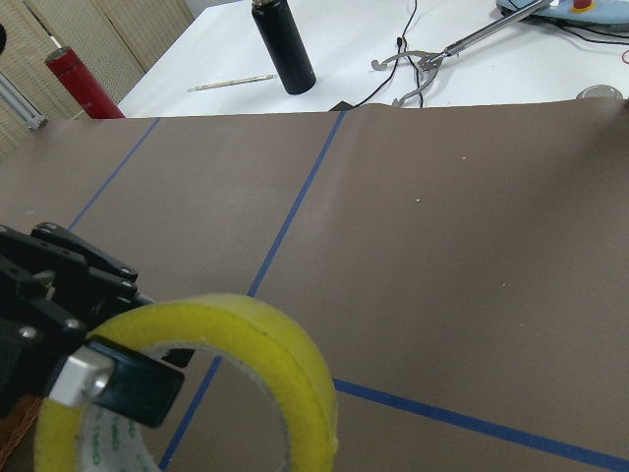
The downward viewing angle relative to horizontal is 46 degrees.
